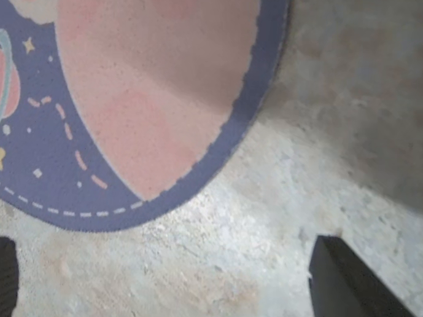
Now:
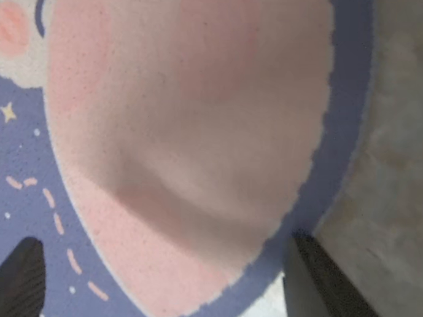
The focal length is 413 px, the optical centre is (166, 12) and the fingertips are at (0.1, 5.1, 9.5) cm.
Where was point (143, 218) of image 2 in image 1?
[133, 115]
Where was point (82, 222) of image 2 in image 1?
[86, 126]
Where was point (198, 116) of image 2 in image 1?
[169, 29]
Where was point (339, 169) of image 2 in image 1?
[270, 59]
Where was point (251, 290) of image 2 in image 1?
[213, 164]
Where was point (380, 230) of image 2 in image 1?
[306, 108]
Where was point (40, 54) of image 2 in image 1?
out of view
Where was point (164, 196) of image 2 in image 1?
[148, 95]
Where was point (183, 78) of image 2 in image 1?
[157, 1]
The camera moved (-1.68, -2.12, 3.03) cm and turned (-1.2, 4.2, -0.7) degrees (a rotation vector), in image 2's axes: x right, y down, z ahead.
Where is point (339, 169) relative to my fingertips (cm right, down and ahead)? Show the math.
Match in image 1: (270, 59)
Lens distortion: small
Without the rotation = (270, 59) rotated by (1.2, -4.2, 0.7) degrees = (238, 51)
Shift in y = 51 - 169 = -118 px
Pixels from centre = 51 - 12 = 39 px
Depth = (focal length · move down - pixels from centre · move ahead) / shift = (413 · (-2.12) - 39 · 3.03) / (-118) = (-875.56 - 118.17) / (-118) = -993.73 / (-118) = 8.4 cm
Right of the camera ≈ 3.5 cm
Down from the camera ≈ 3.0 cm
From the fingertips = (right, down, depth) - fingertips = (3.5, 3.0, 8.4) - (0.1, 5.1, 9.5) = (3.4, -2.1, -1.1) cm
Between the fingers? no
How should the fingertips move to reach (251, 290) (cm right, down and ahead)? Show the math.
Match in image 1: (213, 164)
Lens distortion: small
Without the rotation = (213, 164) rotated by (1.2, -4.2, 0.7) degrees = (181, 154)
Shift in y = 154 - 290 = -136 px
Pixels from centre = 154 - 12 = 142 px
Depth = (focal length · move down - pixels from centre · move ahead) / shift = (413 · (-2.12) - 142 · 3.03) / (-136) = (-875.56 - 430.26) / (-136) = -1305.82 / (-136) = 9.6 cm
Right of the camera ≈ 2.0 cm
Down from the camera ≈ 6.0 cm
From the fingertips = (right, down, depth) - fingertips = (2.0, 6.0, 9.6) - (0.1, 5.1, 9.5) = (1.9, 0.9, 0.1) cm
Between the fingers? yes
